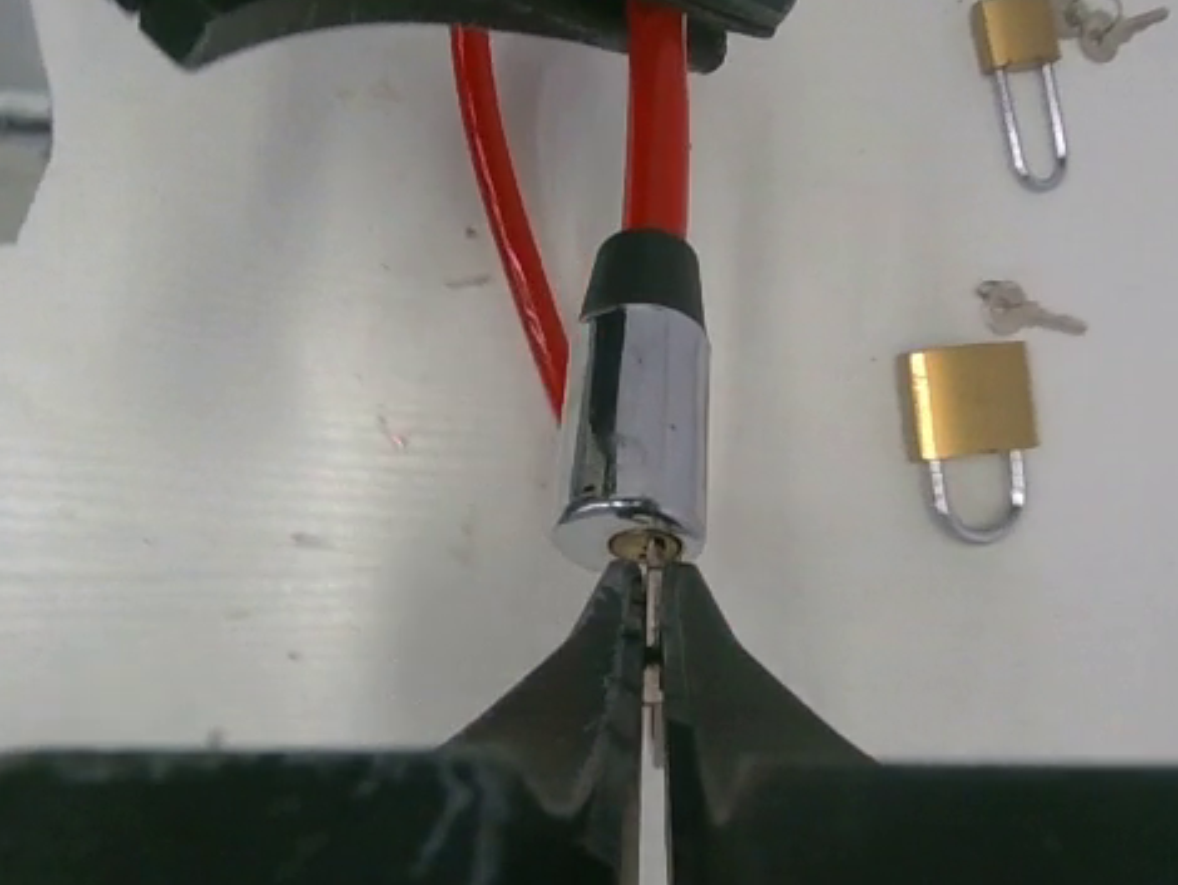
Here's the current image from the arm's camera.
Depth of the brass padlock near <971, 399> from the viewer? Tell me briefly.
Approximately 34.5 centimeters.

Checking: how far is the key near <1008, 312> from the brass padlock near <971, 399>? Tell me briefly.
4.5 centimeters

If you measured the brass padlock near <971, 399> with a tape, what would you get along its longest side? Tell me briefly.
I make the brass padlock near <971, 399> about 7.2 centimeters.

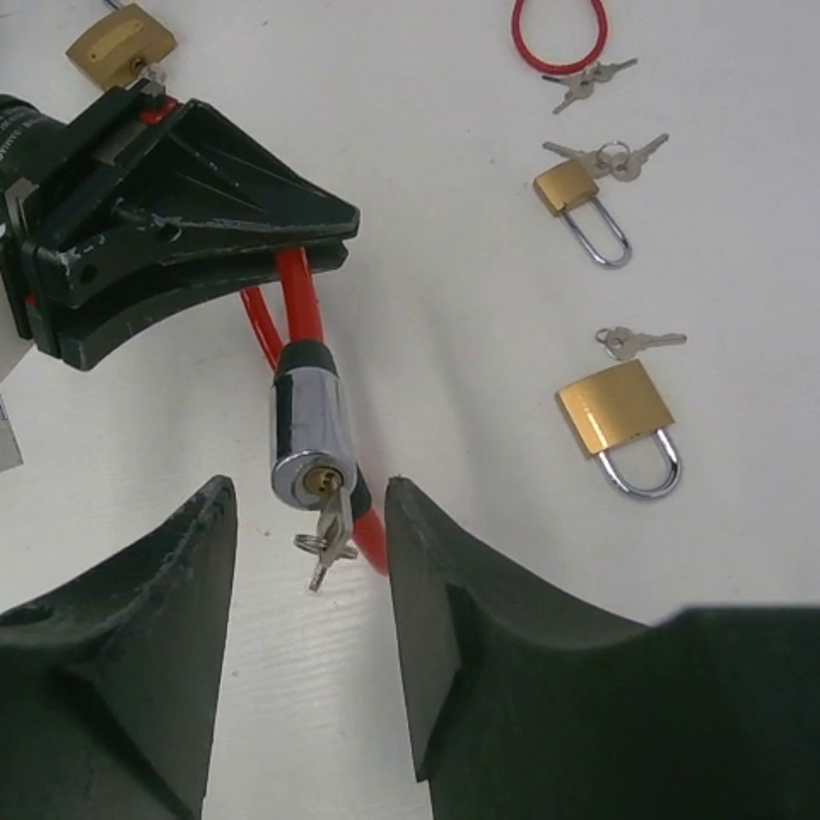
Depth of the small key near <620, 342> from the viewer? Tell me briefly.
Approximately 37.3 centimeters.

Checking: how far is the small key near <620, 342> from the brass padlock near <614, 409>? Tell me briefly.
4.8 centimeters

